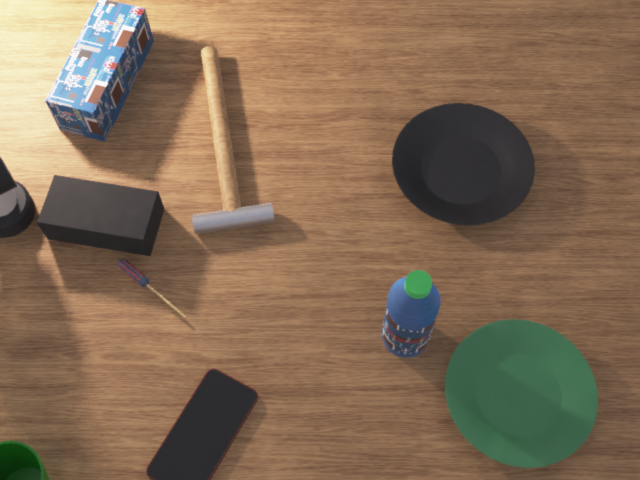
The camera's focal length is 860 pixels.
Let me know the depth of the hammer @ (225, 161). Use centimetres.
120.8 cm
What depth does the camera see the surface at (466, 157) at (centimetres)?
123.4 cm
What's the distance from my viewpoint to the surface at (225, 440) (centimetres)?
105.4 cm
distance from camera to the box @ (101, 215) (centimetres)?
114.2 cm
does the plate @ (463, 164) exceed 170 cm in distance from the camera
No
